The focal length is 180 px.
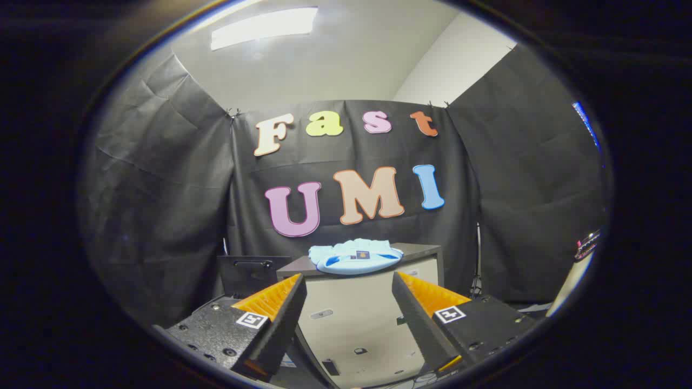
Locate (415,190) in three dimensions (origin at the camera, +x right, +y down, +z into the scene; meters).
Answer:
(0.375, -0.071, 0.985)

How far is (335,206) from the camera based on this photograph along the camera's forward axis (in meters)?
0.901

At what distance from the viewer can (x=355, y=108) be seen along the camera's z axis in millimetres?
1069

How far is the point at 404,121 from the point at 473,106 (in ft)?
2.148

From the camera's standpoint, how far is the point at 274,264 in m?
0.592

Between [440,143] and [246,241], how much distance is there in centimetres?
144.3

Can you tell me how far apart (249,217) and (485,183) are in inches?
60.42

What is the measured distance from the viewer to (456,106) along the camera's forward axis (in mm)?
1129

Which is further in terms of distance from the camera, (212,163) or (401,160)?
(401,160)

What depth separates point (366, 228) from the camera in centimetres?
89.9

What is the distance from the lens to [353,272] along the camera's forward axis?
1.083 ft

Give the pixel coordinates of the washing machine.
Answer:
[351,319]

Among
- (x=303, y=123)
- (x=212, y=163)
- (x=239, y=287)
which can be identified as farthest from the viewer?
(x=303, y=123)

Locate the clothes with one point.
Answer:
[355,256]

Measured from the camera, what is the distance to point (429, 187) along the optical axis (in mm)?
1002

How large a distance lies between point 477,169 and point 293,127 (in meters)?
1.324

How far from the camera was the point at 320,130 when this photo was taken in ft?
3.254

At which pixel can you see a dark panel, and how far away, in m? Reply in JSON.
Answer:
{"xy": [253, 273], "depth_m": 0.567}

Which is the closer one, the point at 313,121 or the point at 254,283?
the point at 254,283

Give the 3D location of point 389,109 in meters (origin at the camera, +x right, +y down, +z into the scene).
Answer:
(0.281, -0.769, 1.115)
